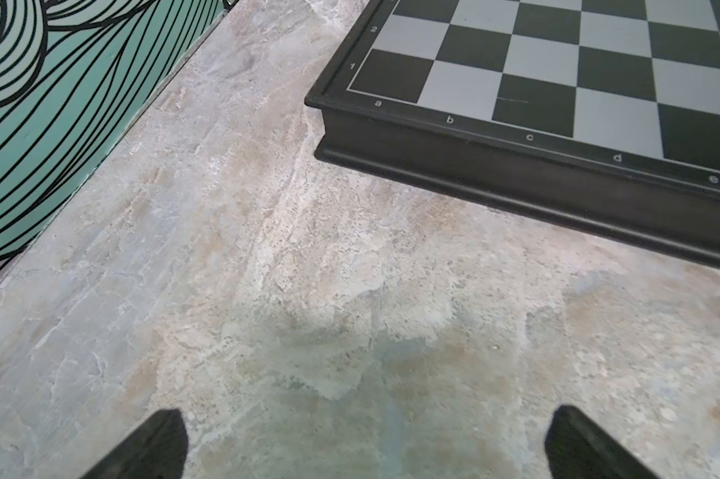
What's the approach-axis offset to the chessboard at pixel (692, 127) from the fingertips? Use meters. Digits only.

0.12

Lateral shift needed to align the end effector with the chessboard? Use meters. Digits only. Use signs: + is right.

+0.16

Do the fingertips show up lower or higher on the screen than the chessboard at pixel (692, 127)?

lower

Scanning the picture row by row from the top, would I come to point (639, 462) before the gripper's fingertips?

no

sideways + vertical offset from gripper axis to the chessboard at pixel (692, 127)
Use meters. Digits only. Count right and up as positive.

+0.16, +0.04

